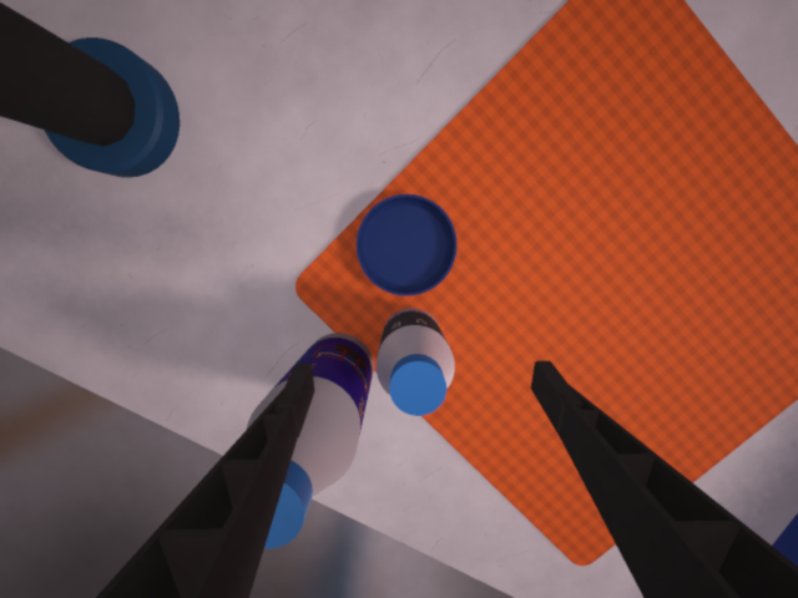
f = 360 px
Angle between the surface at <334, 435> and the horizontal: 64°
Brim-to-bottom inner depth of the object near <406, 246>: 0.4in
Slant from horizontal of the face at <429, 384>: 0°
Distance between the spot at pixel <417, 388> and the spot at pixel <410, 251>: 5.0in
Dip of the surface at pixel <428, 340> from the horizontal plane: 63°
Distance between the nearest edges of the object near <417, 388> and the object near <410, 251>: 0.5in
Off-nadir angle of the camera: 8°
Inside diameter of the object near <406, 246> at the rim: 2.8in
